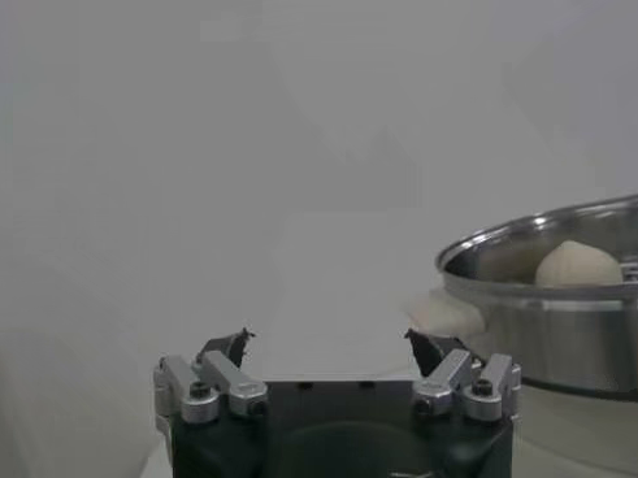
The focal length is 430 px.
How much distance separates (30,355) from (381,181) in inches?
23.39

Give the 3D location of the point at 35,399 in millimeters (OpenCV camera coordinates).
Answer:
(-439, 248, 641)

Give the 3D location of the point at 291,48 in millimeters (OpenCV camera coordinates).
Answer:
(-40, -273, 611)

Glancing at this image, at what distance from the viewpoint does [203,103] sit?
61.1 centimetres

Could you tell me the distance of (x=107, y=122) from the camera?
60.1 centimetres

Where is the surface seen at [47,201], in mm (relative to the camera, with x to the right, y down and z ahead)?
(-395, -54, 605)

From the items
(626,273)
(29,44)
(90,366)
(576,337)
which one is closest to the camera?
(576,337)

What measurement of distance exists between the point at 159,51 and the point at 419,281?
51.3 cm

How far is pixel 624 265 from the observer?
45.3cm

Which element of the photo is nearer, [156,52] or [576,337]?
[576,337]

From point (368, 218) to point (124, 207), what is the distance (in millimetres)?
364

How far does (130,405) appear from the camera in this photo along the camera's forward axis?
26.03 inches

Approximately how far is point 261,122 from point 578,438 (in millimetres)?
518

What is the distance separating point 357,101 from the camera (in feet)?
2.06

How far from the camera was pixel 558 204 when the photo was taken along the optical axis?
661mm

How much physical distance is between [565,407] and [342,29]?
0.54 m

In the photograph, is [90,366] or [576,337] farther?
[90,366]

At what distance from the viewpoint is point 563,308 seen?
280mm

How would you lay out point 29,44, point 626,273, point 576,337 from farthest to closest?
point 29,44 > point 626,273 > point 576,337

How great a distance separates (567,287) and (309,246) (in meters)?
0.41

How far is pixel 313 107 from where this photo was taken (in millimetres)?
625

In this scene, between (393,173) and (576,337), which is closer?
(576,337)

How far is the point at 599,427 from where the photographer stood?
29.1 cm
